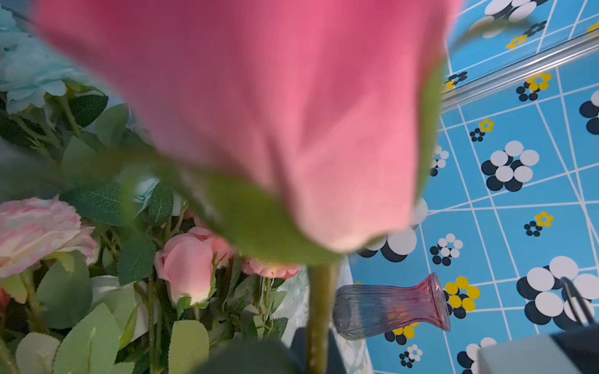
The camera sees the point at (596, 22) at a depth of 0.524 metres.
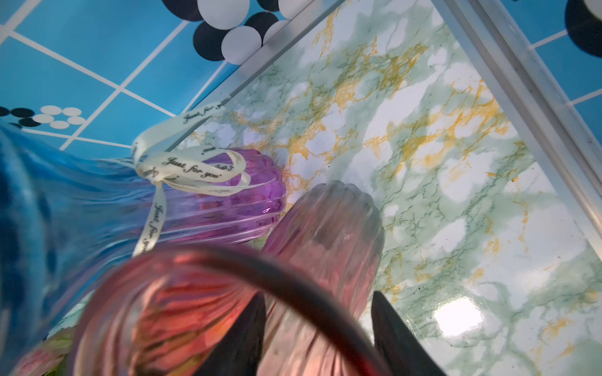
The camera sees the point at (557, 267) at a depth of 0.212 metres.
